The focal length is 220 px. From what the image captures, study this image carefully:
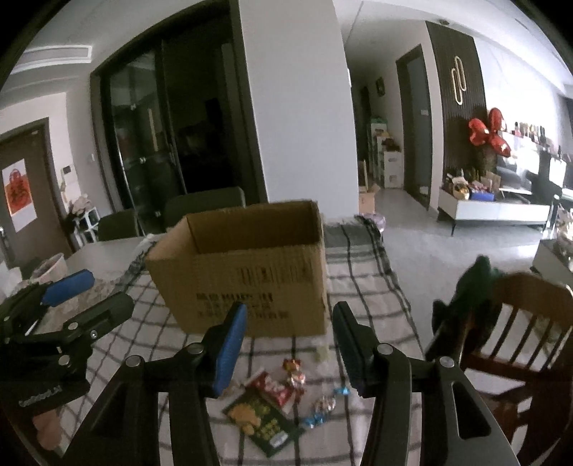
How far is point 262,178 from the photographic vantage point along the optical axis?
1392 millimetres

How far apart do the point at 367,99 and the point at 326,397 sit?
4.683m

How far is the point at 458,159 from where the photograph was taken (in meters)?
1.738

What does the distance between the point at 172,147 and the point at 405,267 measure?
6.654 ft

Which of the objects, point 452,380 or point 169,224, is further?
point 169,224

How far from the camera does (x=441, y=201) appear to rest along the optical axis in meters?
1.924

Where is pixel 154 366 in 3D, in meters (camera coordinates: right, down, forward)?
(-0.053, 0.047, 0.065)

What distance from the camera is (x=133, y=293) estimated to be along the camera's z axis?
0.439 meters

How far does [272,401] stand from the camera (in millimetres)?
211

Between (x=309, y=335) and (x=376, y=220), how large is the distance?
1579mm

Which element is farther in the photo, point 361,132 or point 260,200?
point 361,132

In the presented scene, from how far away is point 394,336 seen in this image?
27.3cm

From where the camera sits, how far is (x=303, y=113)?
1157 millimetres

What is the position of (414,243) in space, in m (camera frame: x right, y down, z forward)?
(1.132, -0.028, 1.787)

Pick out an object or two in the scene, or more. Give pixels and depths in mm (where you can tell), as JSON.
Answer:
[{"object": "green packet", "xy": [260, 418], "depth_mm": 192}, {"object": "wooden chair", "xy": [516, 323]}, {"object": "red packet", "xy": [274, 389], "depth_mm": 219}]

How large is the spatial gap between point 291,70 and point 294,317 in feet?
4.471

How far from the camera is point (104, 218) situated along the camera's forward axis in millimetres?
834

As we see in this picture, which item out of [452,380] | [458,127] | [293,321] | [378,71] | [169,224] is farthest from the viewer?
[378,71]
